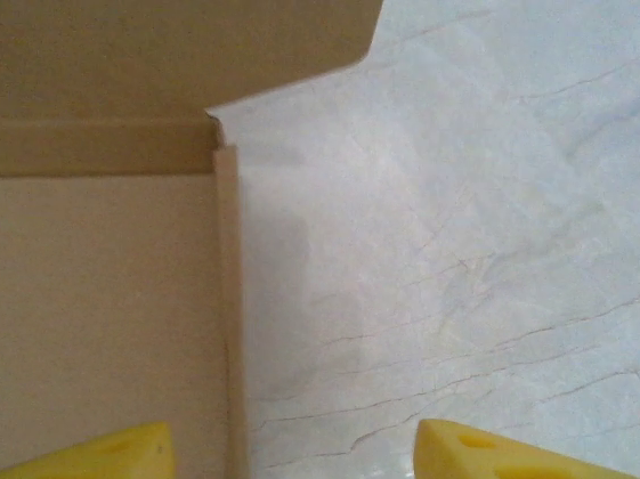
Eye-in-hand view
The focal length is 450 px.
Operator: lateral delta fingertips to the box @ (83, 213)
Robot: left: 7.4 cm
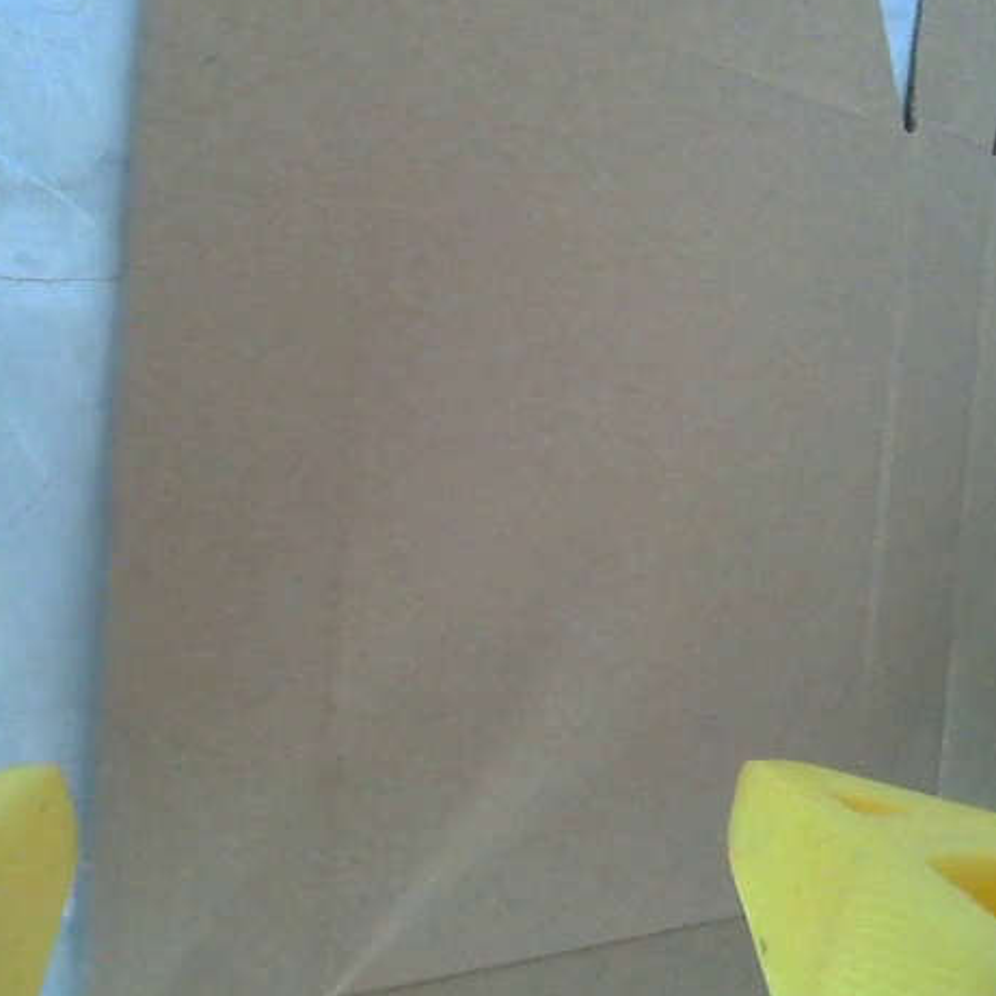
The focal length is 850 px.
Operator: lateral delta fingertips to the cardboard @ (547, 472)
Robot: right: 3.1 cm
